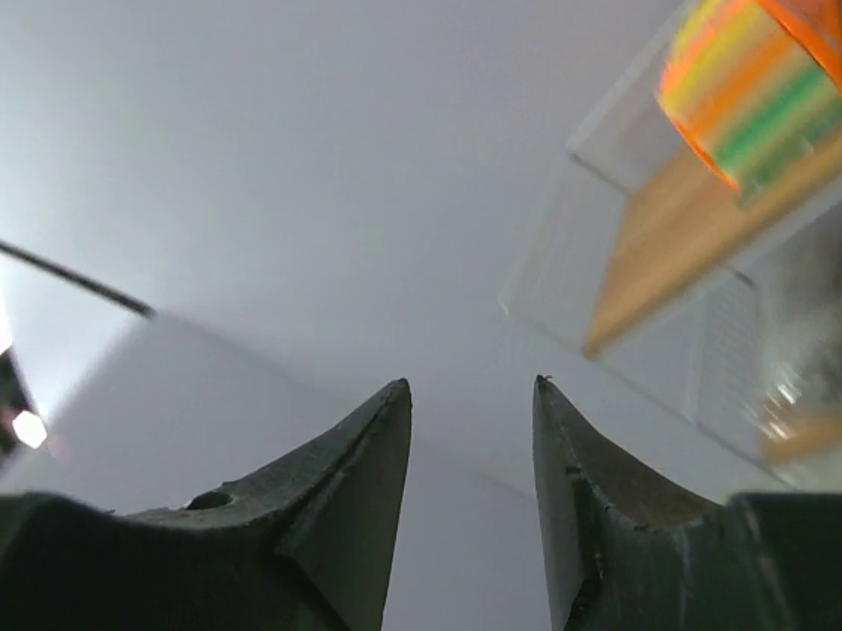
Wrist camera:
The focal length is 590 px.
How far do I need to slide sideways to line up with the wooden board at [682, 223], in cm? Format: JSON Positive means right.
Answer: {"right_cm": 12.1}
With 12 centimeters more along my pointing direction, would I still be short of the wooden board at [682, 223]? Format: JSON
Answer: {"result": true}
